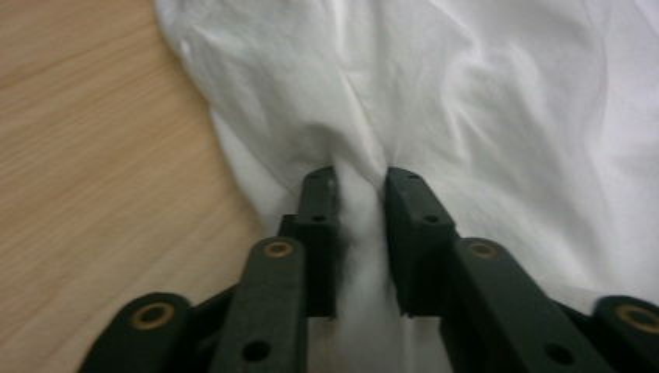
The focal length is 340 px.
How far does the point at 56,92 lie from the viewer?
13.4 cm

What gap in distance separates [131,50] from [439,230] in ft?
0.489

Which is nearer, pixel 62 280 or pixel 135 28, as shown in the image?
pixel 62 280

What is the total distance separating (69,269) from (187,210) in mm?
40

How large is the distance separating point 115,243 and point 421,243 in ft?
0.332

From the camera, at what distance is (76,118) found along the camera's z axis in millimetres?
130

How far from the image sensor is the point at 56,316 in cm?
10.4

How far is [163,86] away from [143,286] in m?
0.077

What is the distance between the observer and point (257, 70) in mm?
126

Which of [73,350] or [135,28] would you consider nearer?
[73,350]

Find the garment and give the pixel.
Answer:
(482, 115)

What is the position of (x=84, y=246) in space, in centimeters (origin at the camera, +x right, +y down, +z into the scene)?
(-8.2, 2.0, 11.2)

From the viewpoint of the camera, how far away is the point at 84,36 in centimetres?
14.7

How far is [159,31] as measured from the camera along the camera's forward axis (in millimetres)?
149

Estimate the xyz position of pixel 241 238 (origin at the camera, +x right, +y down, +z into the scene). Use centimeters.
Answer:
(-2.7, 1.6, 10.3)

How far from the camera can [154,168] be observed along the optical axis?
12.7cm

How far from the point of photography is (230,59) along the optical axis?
127 millimetres
